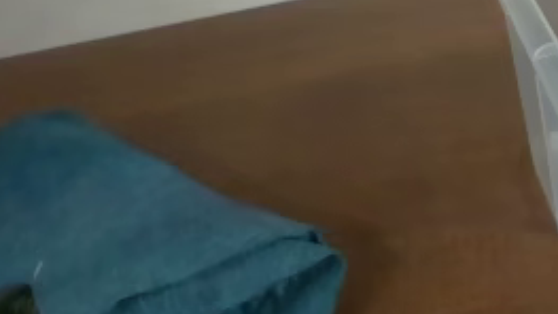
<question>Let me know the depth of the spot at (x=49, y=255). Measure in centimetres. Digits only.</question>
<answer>32</answer>
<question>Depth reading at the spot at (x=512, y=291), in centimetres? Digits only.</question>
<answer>30</answer>
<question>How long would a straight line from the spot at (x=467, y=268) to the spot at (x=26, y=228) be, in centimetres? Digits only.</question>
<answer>20</answer>
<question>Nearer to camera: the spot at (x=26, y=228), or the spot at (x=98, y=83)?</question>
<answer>spot at (x=26, y=228)</answer>
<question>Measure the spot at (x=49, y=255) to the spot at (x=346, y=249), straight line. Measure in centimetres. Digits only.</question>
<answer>14</answer>
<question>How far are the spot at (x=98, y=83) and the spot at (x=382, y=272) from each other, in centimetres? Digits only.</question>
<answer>34</answer>
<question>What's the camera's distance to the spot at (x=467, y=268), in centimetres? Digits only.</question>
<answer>32</answer>
